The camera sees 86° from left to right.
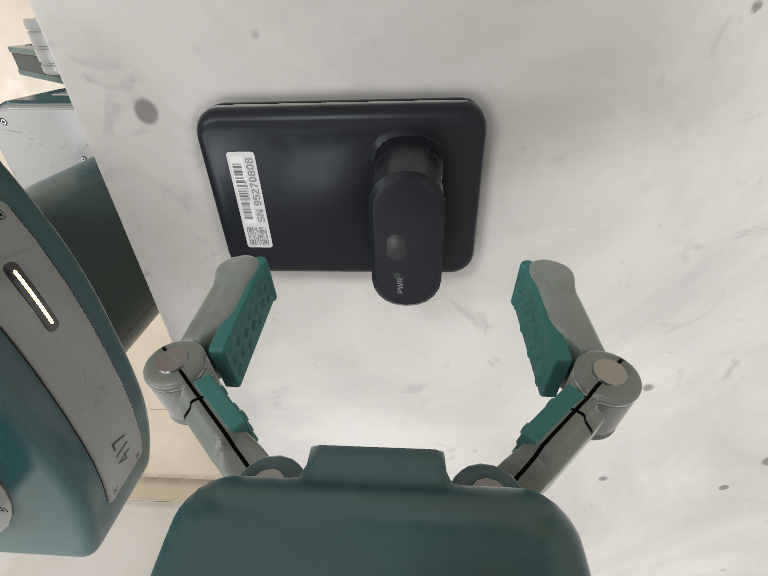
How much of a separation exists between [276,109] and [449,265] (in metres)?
0.12

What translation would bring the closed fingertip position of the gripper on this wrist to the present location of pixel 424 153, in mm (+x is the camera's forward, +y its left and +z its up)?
(55, -15, 54)

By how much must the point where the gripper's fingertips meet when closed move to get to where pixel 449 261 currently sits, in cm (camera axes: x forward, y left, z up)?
(10.6, -3.3, 1.1)

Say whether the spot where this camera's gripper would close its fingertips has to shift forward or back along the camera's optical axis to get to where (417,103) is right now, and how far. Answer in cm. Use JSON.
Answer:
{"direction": "forward", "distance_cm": 6.8}

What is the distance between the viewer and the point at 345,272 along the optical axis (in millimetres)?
258

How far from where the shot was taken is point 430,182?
15.3 cm

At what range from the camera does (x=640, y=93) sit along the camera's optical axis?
192mm

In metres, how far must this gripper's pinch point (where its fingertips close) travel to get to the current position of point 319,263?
0.12

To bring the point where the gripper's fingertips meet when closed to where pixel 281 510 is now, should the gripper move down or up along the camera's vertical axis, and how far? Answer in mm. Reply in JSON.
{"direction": "down", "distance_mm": 33}

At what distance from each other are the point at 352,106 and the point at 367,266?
0.271 ft

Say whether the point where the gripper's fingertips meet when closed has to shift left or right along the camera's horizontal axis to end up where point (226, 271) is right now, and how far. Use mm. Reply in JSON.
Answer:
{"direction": "left", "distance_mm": 44}

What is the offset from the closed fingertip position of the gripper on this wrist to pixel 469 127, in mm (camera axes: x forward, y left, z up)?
(66, -36, 69)

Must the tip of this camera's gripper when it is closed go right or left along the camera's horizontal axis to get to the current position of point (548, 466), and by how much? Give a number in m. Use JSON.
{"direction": "right", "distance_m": 0.027}

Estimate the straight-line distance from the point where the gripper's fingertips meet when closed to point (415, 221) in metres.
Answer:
0.05

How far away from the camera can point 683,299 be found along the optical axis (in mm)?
254

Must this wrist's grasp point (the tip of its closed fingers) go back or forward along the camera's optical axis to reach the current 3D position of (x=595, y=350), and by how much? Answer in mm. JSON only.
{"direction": "back", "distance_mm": 30}

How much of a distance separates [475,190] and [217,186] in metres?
0.13

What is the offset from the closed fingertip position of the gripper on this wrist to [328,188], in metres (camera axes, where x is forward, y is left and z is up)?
(0.086, 0.030, 0.047)

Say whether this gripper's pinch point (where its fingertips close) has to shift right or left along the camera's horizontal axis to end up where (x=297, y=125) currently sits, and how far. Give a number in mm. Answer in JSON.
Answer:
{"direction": "left", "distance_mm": 42}

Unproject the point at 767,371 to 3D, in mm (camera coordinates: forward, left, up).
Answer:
(281, -261, -57)
